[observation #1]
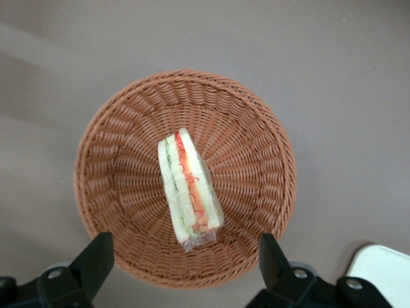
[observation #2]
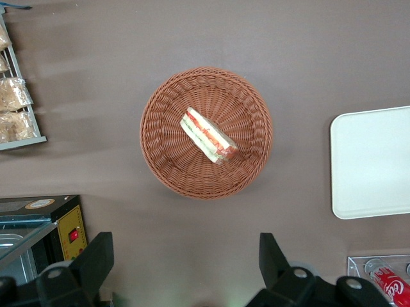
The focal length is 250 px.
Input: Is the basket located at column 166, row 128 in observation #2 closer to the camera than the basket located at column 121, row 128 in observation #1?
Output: No
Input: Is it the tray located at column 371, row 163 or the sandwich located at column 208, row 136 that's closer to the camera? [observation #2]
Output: The sandwich
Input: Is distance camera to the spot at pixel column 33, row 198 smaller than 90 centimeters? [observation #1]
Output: Yes
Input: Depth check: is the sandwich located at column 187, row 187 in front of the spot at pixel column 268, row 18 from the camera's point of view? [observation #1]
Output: Yes
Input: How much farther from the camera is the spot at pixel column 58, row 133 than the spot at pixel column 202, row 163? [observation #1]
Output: About 7.7 centimeters
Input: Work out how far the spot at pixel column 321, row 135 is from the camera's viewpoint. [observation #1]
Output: About 37.8 centimeters
